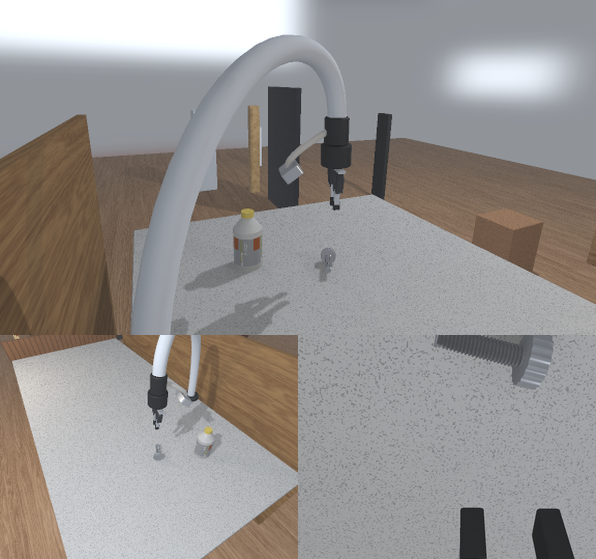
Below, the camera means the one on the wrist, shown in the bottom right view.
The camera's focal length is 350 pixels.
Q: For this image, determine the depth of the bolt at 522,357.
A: 22.9 cm.
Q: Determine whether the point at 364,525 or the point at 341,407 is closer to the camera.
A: The point at 341,407.
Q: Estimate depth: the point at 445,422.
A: 29.2 cm.
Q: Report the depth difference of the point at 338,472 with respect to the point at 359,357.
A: 7.0 cm.
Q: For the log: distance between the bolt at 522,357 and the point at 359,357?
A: 11.8 cm.
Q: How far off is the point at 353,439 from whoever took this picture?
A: 30.5 cm.
